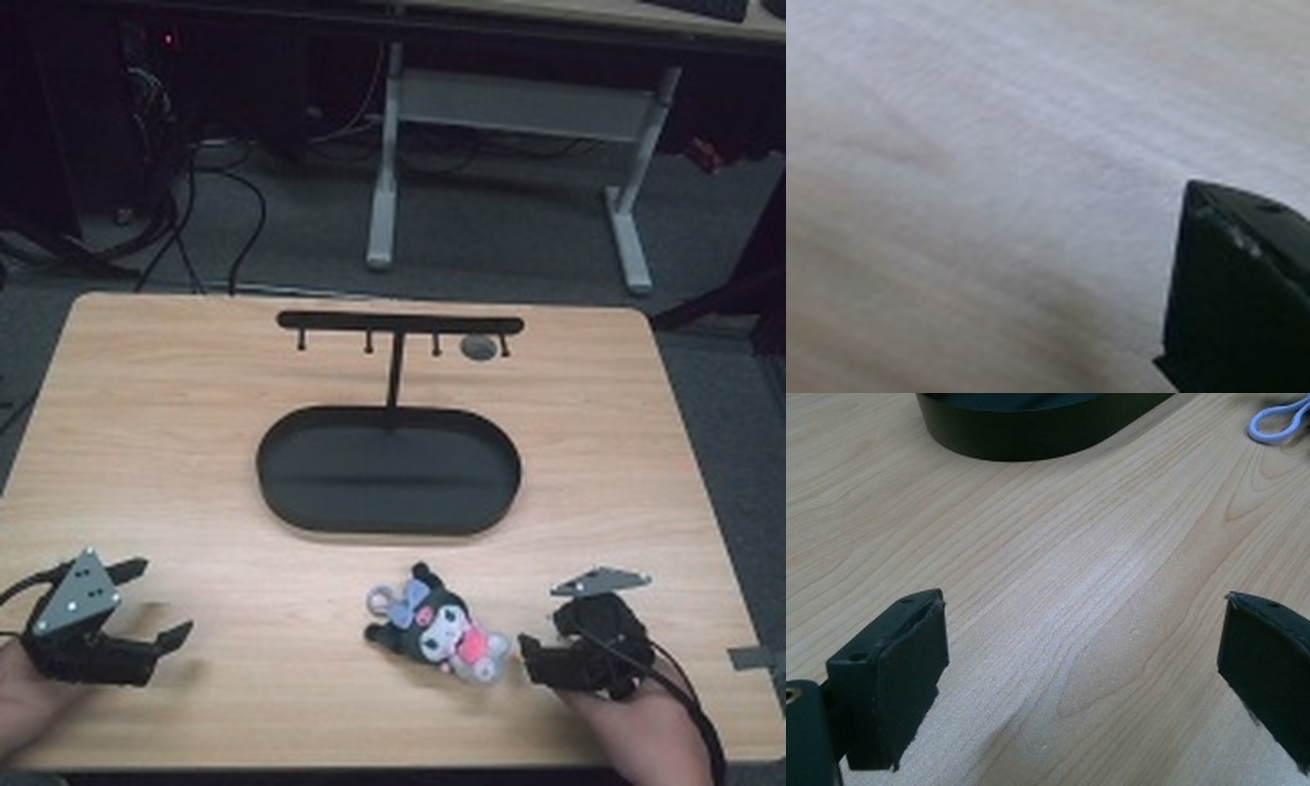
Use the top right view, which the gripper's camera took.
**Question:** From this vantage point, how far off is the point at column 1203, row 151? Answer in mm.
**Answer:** ~134mm

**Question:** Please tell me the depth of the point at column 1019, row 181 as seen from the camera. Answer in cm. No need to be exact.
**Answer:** ~13cm

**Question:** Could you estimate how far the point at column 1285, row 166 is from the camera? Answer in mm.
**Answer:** ~136mm

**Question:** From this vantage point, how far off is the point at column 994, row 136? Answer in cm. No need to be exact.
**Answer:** ~13cm

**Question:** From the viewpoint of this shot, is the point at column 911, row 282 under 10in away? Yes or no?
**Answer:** yes

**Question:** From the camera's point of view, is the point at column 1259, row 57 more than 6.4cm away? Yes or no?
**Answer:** yes

